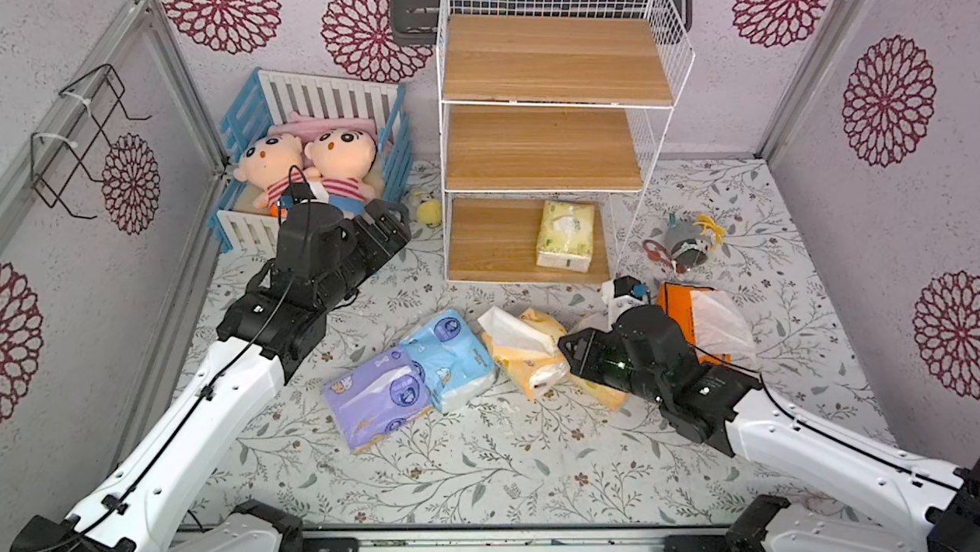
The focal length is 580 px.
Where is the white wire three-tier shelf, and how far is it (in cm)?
(557, 89), 74.0 cm
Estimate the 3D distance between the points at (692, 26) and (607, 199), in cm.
37.3
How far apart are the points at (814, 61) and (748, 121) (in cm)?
17.0
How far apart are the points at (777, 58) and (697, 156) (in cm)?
24.5
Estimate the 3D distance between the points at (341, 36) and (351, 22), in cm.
3.3
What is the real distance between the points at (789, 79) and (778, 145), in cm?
15.3
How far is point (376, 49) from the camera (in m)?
1.091
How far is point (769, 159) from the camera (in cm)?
125.9
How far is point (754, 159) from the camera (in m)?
1.245
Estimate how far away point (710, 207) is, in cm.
115.8
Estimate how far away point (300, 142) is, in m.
1.079
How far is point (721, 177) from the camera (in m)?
1.215
